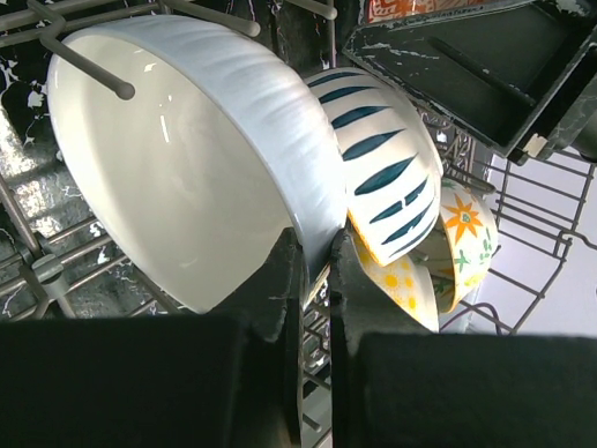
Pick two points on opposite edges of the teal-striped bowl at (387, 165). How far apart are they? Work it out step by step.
True size ≈ 9.0 cm
Edges: (356, 69), (413, 247)
Apparent size = √((413 - 356)² + (247 - 69)²) = 187 px
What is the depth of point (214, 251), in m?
0.192
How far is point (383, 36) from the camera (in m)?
0.184
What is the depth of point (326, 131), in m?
0.139
